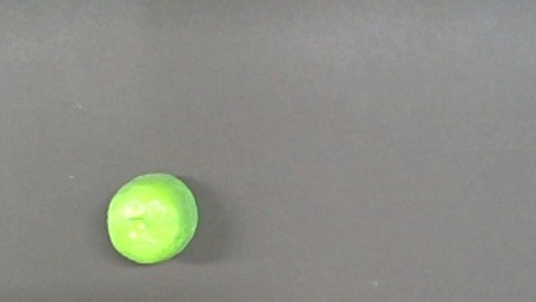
[INFO] grip width for the apple at (x=154, y=218): 8 centimeters
[INFO] the apple at (x=154, y=218) distance to camera: 49 centimeters
